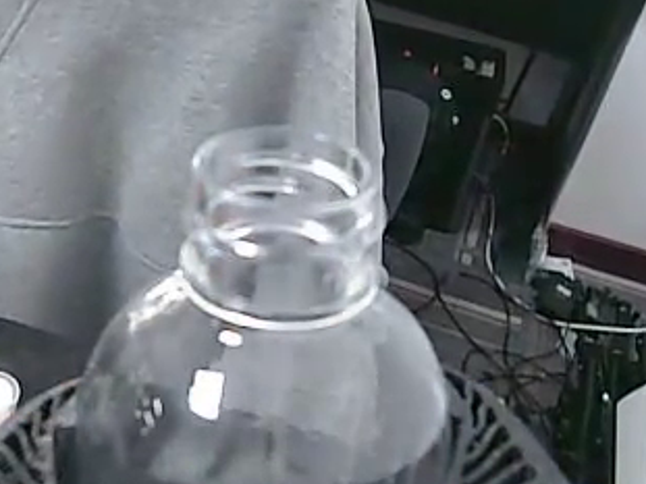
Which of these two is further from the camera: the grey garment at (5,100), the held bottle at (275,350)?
The grey garment is the farther one.

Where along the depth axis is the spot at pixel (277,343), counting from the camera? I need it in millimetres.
About 110 mm.

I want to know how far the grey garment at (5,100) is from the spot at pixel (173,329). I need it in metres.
Best guess: 0.648 m.

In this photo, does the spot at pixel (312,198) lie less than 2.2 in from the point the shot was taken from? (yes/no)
No

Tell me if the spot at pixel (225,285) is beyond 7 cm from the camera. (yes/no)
Yes

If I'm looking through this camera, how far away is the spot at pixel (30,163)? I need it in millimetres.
726 mm.

